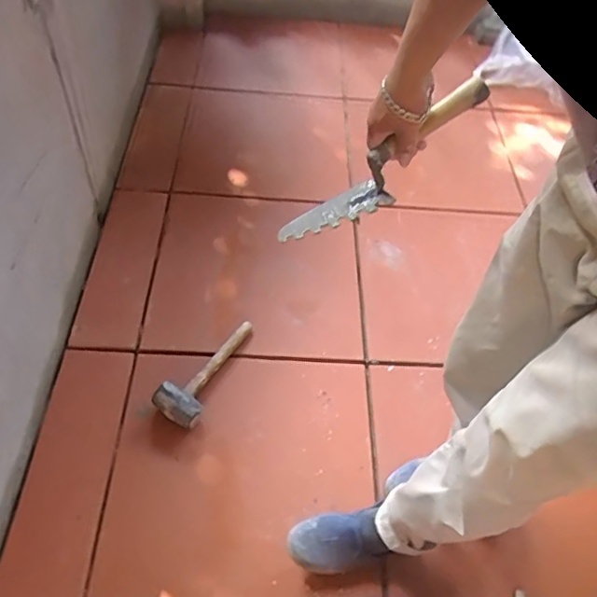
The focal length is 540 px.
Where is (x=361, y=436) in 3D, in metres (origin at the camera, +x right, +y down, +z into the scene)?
(0.129, 0.282, 1.115)

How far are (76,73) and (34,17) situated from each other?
0.209m

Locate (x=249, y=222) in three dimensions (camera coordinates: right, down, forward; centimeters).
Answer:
(-12.4, -19.3, 137.9)

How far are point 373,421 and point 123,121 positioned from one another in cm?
106.0

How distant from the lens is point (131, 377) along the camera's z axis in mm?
1135

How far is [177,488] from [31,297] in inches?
17.70

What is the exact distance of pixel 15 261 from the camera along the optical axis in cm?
94.0

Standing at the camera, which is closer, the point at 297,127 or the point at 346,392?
the point at 346,392

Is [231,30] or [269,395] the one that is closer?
[269,395]

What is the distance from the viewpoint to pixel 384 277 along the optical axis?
138.4cm

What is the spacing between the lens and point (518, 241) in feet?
2.014

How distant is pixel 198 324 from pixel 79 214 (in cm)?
36.7

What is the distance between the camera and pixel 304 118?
68.73 inches

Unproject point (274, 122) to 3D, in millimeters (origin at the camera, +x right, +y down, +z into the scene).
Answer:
(-75, -554, 1712)

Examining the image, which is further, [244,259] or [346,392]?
[244,259]

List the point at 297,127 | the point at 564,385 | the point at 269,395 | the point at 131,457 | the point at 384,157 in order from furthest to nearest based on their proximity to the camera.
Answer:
1. the point at 297,127
2. the point at 269,395
3. the point at 131,457
4. the point at 384,157
5. the point at 564,385

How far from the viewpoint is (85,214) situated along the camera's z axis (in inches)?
49.93

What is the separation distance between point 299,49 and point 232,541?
1.592 m

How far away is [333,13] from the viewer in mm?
1956

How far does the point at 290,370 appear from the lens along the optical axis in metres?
1.173

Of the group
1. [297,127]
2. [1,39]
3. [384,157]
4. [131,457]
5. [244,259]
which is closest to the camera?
[384,157]

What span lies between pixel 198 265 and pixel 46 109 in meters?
0.467

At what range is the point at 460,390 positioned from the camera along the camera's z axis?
77.1 centimetres
